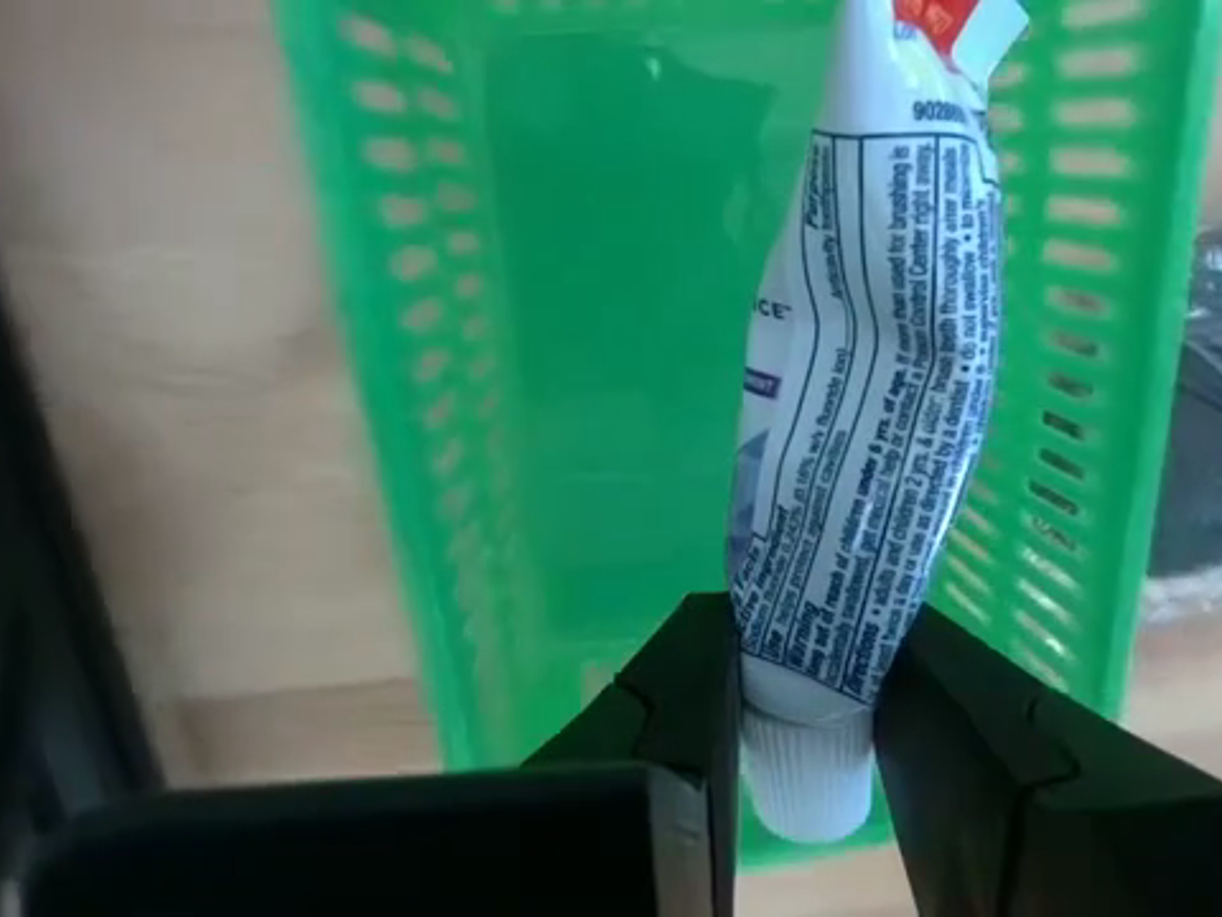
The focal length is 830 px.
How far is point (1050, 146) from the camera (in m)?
0.133
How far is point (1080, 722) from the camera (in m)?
0.067
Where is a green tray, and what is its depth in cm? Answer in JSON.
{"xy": [556, 141], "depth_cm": 14.9}
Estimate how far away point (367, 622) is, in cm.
18.0
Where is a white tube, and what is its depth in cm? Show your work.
Location: (879, 294)
Edges: (744, 404), (982, 429)
Apparent span = sqrt((982 - 744)^2 + (429 - 404)^2) = 239 px
True span ≈ 2.4 cm
Distance from the camera = focal length * true span / apparent span = 830 * 2.4 / 239 = 8.3 cm
